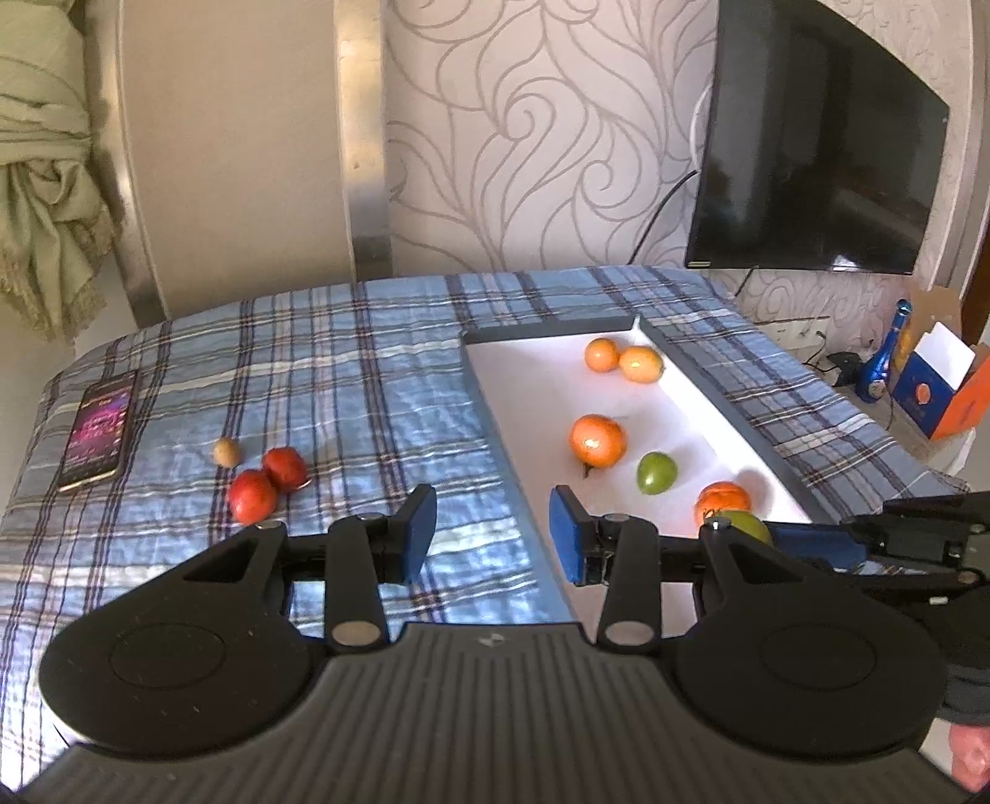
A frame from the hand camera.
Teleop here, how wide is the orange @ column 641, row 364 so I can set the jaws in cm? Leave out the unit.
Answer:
3.9
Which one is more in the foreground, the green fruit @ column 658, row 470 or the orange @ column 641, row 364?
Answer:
green fruit
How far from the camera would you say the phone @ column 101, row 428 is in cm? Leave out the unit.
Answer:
31.4
